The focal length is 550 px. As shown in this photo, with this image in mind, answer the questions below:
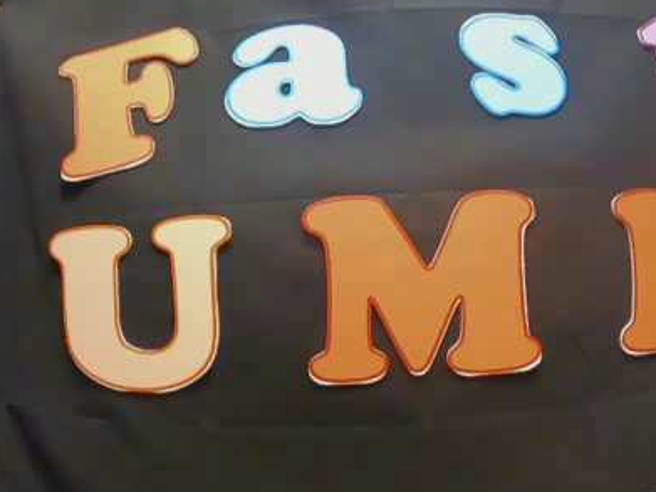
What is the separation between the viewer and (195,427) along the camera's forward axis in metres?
0.777

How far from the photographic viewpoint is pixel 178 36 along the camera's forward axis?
2.957ft

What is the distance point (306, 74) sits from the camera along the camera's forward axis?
33.84 inches

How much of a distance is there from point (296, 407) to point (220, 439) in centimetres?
13.4

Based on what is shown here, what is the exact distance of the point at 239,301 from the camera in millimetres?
798

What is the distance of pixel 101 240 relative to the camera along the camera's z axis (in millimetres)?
814

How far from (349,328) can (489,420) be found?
26.9 cm

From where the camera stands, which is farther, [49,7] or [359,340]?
[49,7]

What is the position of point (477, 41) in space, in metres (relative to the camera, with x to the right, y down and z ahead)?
(0.270, -0.397, 0.843)

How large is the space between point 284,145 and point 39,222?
460 mm

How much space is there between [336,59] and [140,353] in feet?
2.093

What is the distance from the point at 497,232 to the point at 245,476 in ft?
1.889

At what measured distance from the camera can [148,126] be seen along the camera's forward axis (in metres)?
0.867

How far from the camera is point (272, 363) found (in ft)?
2.571

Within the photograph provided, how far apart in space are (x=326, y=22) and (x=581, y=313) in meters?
0.690

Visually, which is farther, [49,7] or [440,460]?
[49,7]

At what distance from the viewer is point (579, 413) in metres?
0.731

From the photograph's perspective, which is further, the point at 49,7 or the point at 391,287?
the point at 49,7

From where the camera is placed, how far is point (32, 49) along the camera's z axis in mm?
928

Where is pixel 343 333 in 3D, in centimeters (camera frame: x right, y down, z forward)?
(2.4, 14.5, 78.2)

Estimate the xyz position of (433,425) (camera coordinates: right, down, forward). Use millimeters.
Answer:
(167, 300, 756)
